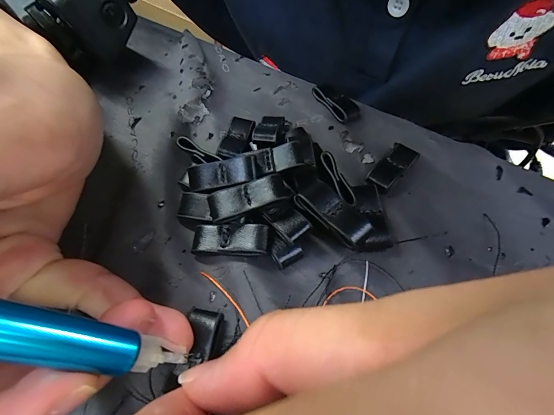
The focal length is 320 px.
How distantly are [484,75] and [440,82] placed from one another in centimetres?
2.3

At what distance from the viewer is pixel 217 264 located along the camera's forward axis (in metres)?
0.115

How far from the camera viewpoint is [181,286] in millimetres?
109

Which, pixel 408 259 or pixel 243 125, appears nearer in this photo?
pixel 408 259

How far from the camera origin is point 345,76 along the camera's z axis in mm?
224

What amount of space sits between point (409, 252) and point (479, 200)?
4.4 centimetres

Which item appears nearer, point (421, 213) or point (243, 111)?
point (421, 213)

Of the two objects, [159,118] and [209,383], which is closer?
[209,383]

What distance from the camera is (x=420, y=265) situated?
4.43 inches

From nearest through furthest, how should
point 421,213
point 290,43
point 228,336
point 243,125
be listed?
point 228,336 → point 421,213 → point 243,125 → point 290,43

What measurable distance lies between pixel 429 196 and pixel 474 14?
10.9cm

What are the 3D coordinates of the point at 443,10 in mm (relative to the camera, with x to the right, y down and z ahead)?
(92, -108, 175)

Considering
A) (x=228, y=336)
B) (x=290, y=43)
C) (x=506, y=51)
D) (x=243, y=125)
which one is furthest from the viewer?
(x=290, y=43)

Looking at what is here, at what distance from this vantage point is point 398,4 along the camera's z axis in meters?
0.186

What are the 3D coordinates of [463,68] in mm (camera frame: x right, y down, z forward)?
(108, -81, 183)

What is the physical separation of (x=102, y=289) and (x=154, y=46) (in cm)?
15.8

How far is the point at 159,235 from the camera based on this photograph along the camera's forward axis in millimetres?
118

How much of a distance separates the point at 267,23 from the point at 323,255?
0.591 feet

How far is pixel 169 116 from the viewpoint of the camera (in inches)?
5.96

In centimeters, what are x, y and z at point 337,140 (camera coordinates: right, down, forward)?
(2.9, -3.1, 14.9)

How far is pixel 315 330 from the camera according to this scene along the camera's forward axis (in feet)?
0.191

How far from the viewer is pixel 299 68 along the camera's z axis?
23.9cm

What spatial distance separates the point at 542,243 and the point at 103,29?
0.211 meters
